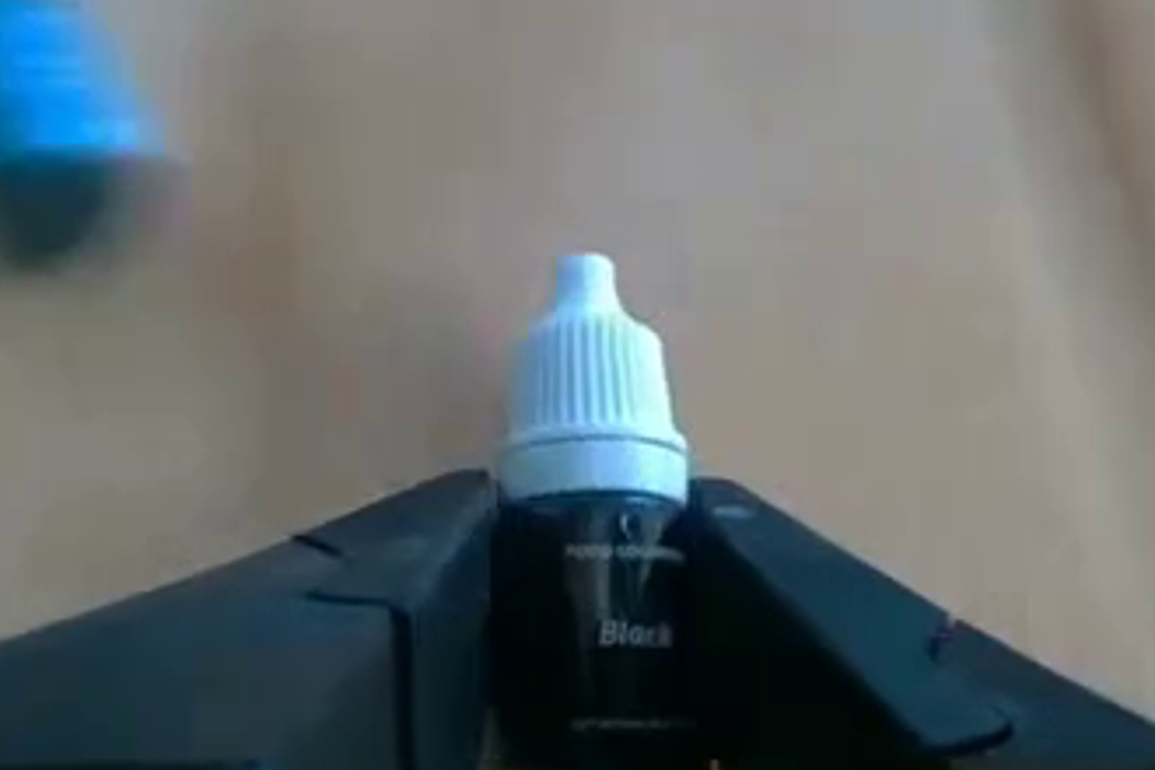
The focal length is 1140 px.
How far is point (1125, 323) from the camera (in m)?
0.127
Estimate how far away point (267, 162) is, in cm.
12.6
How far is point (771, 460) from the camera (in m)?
0.118
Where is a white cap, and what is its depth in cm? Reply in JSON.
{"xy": [593, 442], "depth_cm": 9.6}
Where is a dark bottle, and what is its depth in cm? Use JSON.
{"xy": [593, 628], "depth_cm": 9.1}
